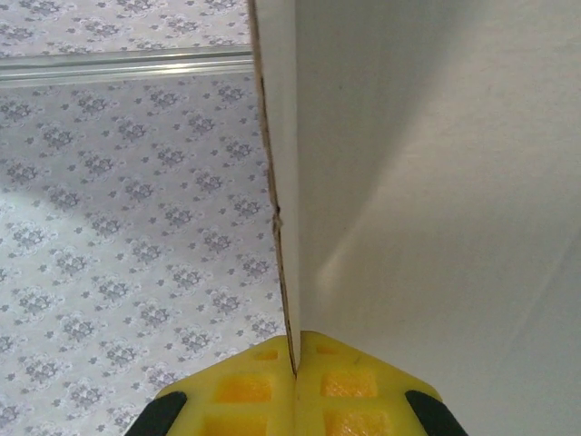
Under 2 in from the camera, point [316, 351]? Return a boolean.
False
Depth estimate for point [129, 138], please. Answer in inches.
26.4
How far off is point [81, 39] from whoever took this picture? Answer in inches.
23.5
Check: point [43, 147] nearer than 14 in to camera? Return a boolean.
False
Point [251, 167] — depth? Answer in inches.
27.6
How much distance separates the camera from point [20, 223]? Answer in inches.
24.5
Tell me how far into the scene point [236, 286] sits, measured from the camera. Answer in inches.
26.4
